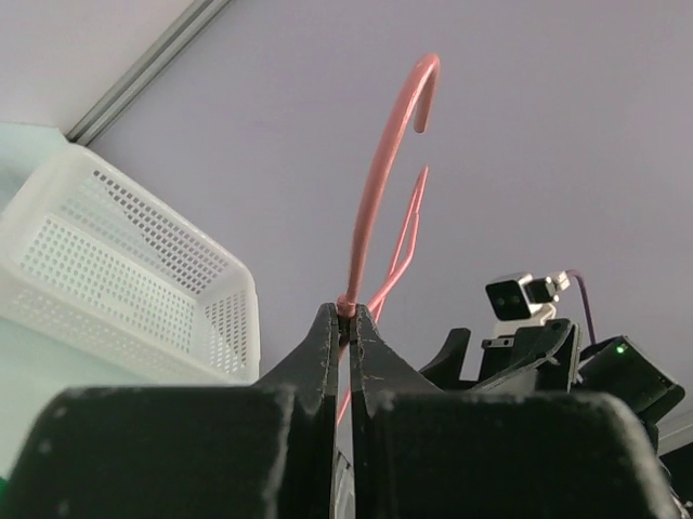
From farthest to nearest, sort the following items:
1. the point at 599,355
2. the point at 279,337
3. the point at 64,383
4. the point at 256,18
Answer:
the point at 279,337, the point at 256,18, the point at 64,383, the point at 599,355

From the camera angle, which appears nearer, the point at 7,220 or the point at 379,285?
the point at 7,220

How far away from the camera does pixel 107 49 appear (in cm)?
63.6

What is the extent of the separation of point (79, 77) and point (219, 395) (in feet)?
2.62

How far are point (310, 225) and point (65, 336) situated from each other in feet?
1.32

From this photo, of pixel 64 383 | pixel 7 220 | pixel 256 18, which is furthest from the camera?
pixel 256 18

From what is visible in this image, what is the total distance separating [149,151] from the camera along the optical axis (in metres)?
0.76

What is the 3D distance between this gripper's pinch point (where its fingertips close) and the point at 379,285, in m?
0.62

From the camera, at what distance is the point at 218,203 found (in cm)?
76.6

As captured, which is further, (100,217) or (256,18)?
(256,18)

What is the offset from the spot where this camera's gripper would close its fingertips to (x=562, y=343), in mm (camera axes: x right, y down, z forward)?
(167, 45, 178)

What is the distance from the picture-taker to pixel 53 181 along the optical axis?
53.3 centimetres

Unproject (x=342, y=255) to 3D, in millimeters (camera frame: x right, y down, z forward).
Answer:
(-14, -13, 758)

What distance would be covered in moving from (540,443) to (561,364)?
0.33m

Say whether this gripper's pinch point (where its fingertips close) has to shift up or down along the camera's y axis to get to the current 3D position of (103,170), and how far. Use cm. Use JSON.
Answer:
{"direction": "up", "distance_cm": 14.8}

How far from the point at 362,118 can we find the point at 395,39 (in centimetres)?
12.9

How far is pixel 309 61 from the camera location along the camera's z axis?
686 mm

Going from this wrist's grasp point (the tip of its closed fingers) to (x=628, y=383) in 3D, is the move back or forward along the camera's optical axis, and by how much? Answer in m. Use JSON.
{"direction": "forward", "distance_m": 0.204}

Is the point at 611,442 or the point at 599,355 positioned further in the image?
the point at 599,355

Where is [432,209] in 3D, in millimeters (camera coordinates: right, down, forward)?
(139, -91, 716)

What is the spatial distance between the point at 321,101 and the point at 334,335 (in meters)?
0.66

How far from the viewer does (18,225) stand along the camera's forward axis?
43.3 cm

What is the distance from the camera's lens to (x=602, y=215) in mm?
681

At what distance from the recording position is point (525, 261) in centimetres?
71.6

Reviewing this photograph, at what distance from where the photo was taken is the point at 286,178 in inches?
29.09

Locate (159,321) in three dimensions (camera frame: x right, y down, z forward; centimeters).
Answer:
(-29.2, 9.0, 64.4)

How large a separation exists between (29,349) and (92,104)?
0.46 metres
